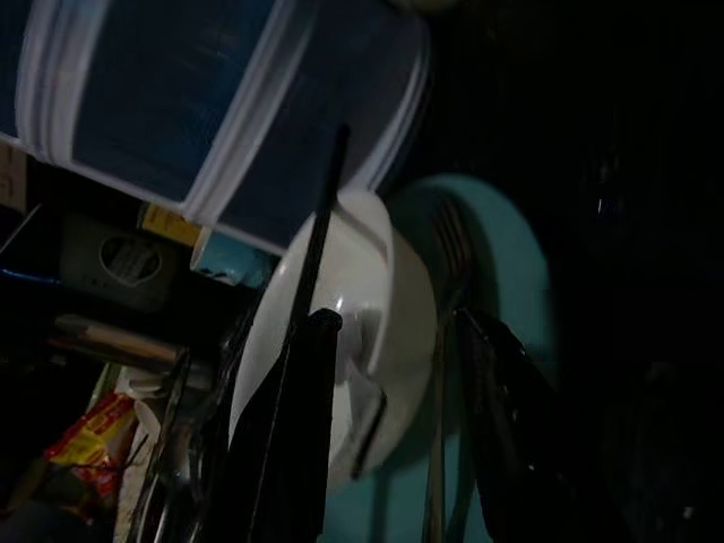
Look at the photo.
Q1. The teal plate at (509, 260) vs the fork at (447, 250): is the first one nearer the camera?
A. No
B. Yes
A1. B. Yes

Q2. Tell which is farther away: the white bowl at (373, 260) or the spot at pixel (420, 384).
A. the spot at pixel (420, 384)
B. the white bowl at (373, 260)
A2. B. the white bowl at (373, 260)

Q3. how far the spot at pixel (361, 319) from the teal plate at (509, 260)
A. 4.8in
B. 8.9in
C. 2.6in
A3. C. 2.6in

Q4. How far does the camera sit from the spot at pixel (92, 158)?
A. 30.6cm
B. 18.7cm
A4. A. 30.6cm

